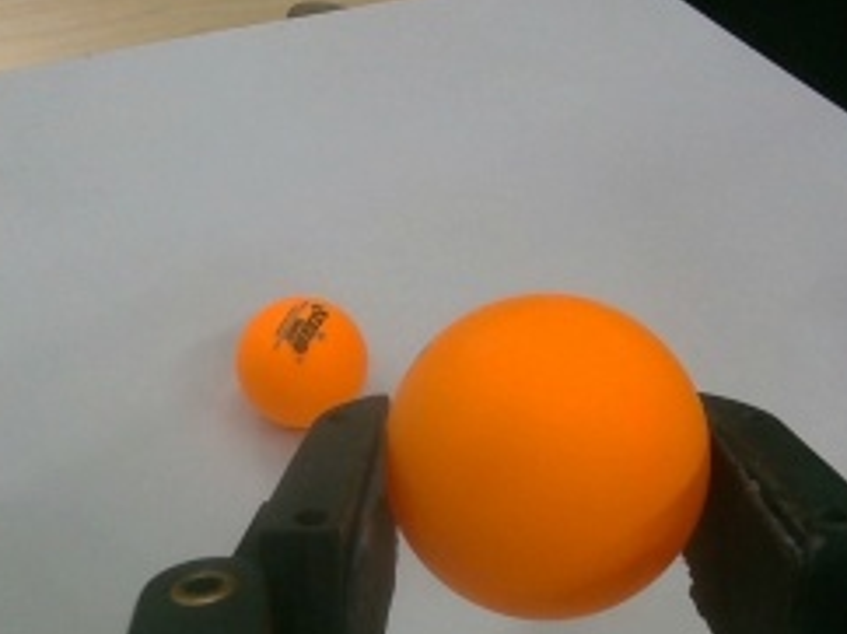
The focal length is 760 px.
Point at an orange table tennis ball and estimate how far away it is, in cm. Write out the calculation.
Location: (551, 464)
Edges: (549, 295), (549, 618)
Size in the image = 618 - 295 = 323 px
True size ~ 3.3 cm
Distance from the camera = focal length * true size / size in the image = 760 * 3.3 / 323 = 7.8 cm
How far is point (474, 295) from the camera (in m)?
0.30
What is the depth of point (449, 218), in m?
0.33
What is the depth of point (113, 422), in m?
0.23
